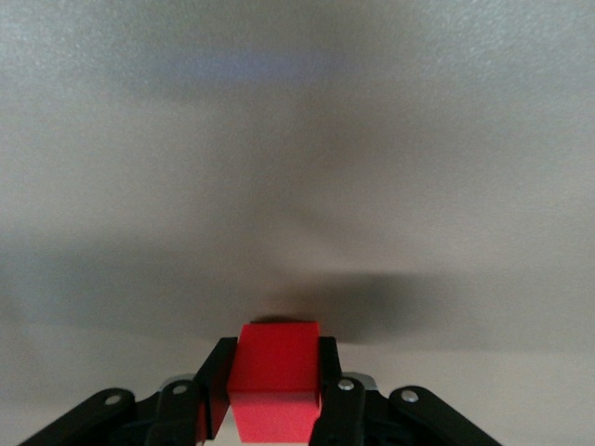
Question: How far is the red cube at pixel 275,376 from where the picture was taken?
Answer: It's roughly 0.138 meters from the lens.

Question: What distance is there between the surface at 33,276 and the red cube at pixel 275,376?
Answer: The distance is about 0.128 meters.

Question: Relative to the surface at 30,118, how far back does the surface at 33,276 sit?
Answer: 0.038 meters.

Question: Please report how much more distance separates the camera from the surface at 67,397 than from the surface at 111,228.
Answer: Something like 0.063 meters.

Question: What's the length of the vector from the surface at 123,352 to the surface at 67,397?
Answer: approx 0.065 meters

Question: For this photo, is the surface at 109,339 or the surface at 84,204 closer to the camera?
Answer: The surface at 84,204 is closest.

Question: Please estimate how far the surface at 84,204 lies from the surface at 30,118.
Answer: My estimate is 0.037 meters.

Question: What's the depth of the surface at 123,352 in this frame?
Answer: Maybe 0.190 meters.

